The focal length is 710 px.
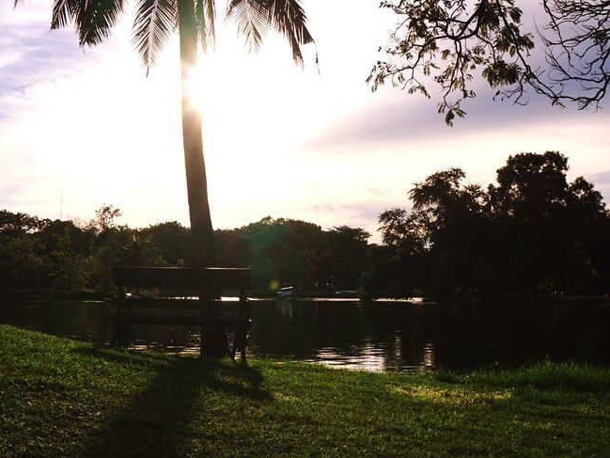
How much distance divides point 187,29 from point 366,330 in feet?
72.0

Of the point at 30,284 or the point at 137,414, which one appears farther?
the point at 30,284

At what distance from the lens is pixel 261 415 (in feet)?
22.6

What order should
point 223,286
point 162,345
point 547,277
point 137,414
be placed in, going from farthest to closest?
point 547,277 → point 162,345 → point 223,286 → point 137,414

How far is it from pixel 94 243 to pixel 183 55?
66.8m

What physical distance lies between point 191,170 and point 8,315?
77.9 ft

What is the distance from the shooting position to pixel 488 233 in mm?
65433

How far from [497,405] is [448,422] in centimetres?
190

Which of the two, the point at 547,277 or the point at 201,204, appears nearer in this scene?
the point at 201,204

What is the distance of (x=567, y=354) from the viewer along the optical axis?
75.1 ft

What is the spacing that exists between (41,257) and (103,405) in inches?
2537

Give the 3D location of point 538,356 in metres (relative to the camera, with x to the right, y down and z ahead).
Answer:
(6.77, 3.71, 21.85)

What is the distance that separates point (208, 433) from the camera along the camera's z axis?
5939 millimetres

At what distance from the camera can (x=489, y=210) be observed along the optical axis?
218 feet

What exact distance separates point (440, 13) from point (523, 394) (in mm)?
5629

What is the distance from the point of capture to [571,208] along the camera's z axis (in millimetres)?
63491

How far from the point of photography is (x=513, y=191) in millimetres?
65422

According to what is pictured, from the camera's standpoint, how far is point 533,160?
65166 millimetres

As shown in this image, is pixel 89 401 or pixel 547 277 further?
pixel 547 277

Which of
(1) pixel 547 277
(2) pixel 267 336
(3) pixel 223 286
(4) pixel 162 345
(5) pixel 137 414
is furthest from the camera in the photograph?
(1) pixel 547 277

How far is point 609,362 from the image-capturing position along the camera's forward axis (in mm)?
20641

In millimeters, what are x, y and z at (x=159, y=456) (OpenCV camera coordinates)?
(-1059, 1638, 5185)

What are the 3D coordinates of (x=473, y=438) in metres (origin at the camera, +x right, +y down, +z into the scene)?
(1.49, 1.87, 6.69)
